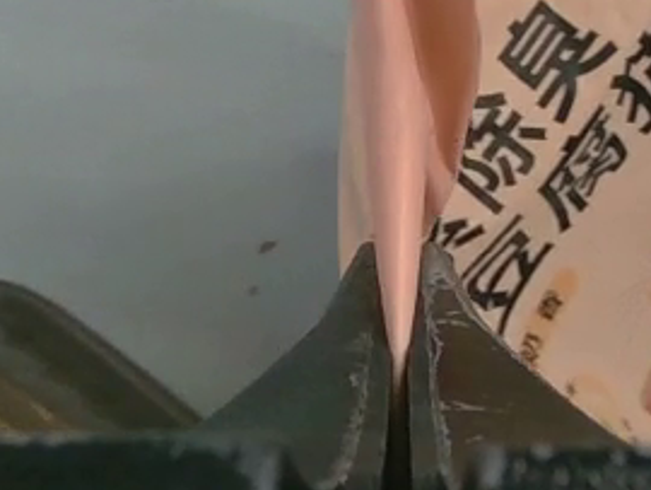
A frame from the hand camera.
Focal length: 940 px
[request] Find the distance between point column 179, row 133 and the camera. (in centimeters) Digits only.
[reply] 43.4
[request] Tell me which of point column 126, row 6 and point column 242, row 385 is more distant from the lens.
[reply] point column 126, row 6
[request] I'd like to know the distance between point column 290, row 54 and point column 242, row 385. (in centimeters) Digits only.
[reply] 15.3
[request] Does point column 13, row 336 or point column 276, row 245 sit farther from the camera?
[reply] point column 276, row 245
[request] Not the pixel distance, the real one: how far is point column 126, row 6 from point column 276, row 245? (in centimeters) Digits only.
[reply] 14.5
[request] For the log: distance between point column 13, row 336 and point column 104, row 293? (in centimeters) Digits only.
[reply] 10.3
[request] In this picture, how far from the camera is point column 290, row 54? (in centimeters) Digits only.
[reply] 44.0
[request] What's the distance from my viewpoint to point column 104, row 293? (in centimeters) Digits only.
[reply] 41.6
